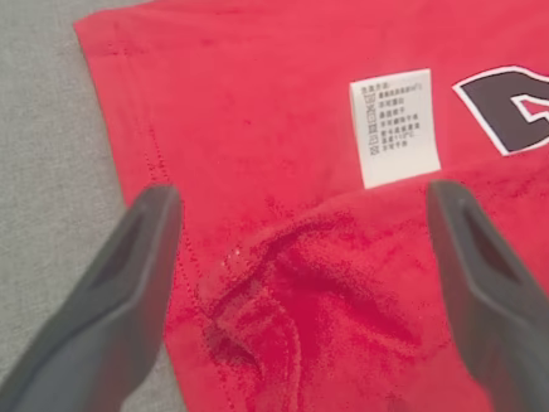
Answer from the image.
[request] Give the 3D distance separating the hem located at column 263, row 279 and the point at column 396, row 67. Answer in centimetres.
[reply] 12.7 centimetres
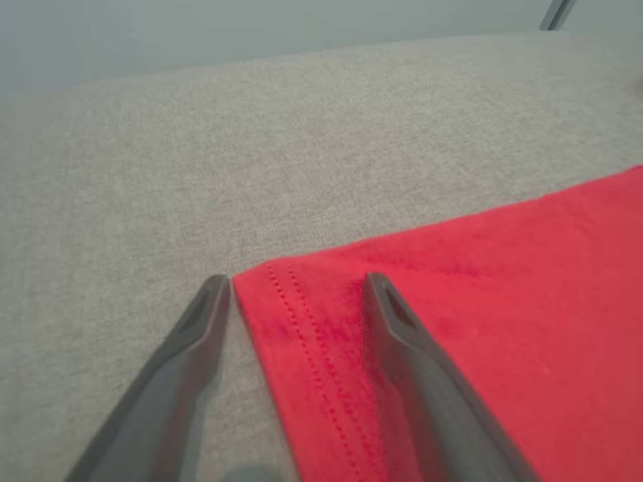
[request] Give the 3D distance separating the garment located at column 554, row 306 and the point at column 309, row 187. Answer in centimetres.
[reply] 9.6 centimetres
